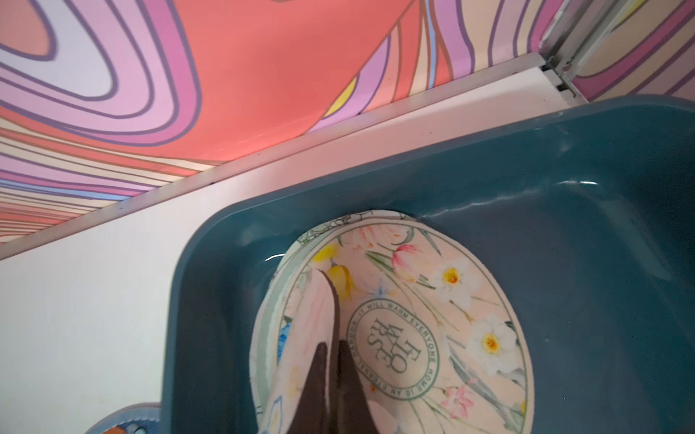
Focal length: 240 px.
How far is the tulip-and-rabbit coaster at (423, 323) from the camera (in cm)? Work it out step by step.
Physical span ~ 18.8 cm
Opposite edges: (255, 325), (519, 325)
Apparent span = 519 - 255 = 264 px
Depth = focal length * physical span / apparent span = 240 * 18.8 / 264 = 17.1 cm
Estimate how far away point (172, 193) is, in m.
0.295
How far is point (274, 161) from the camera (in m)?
0.284
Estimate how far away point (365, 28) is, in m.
0.219
